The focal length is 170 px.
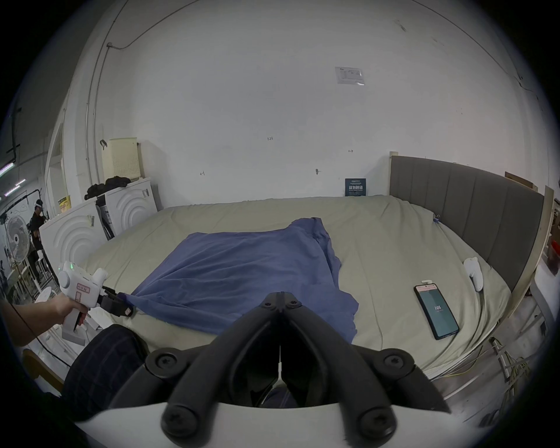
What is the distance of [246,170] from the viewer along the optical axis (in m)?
1.285

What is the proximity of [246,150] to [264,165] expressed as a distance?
19.9cm

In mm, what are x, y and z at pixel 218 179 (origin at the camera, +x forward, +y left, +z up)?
(1346, 536, 389)

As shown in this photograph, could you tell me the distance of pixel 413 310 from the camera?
0.849 feet

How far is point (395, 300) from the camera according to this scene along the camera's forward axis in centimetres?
29.9

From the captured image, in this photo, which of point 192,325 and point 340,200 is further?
point 340,200

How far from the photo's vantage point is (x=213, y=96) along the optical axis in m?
1.050

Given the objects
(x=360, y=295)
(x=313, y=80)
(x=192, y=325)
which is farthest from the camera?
(x=313, y=80)

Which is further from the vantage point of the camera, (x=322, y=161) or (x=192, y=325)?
(x=322, y=161)

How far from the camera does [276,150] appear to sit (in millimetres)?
1199

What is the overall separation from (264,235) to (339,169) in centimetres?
88.7

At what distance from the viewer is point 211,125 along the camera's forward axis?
45.78 inches

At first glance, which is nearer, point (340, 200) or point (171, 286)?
point (171, 286)

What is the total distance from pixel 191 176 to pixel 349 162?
4.547 ft

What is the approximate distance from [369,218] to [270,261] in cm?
52.0

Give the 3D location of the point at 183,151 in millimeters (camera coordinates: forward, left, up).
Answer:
(1274, 897, 678)

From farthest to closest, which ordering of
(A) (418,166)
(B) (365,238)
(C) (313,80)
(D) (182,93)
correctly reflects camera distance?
(D) (182,93) → (C) (313,80) → (A) (418,166) → (B) (365,238)

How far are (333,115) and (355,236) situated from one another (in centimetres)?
98.2

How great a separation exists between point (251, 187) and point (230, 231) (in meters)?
0.695

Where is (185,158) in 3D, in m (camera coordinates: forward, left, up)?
(1.299, 0.885, 0.614)

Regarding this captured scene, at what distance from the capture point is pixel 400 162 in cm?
88.3

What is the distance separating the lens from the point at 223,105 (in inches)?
42.63

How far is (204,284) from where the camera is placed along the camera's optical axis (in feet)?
1.336
